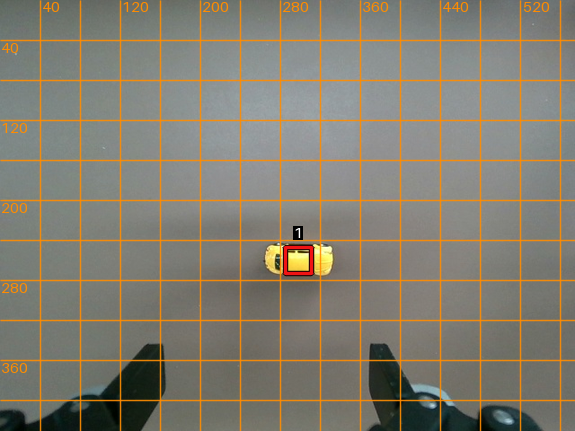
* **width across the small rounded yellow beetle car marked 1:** 0.047 m
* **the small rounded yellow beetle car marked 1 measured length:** 0.105 m
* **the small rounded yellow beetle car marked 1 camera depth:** 0.525 m
